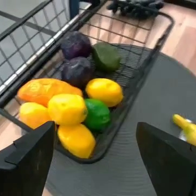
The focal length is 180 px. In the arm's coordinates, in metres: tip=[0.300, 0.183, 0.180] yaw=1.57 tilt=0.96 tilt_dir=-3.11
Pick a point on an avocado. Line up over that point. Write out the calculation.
Avocado: pixel (106, 56)
Going straight down, the gripper lands at: (95, 185)
Error right in the picture ≈ 0.032 m
Error up in the picture ≈ 0.242 m
Picture right, in the arm's axes = (cos(yaw), sin(yaw)) = (cos(1.57), sin(1.57)) = (0.001, 1.000)
Picture up, in the arm's axes = (-sin(yaw), cos(yaw)) = (-1.000, 0.001)
Move = error right × picture right + error up × picture up = 0.032 × (0.001, 1.000) + 0.242 × (-1.000, 0.001) = (-0.242, 0.032) m
New position = tip + move = (0.300, 0.183) + (-0.242, 0.032) = (0.058, 0.215) m
Distance to move = √((-0.242)² + 0.032²) = 0.244 m
Lined up before the move (within 0.02 m)? 0.244 ≥ 0.02, so no
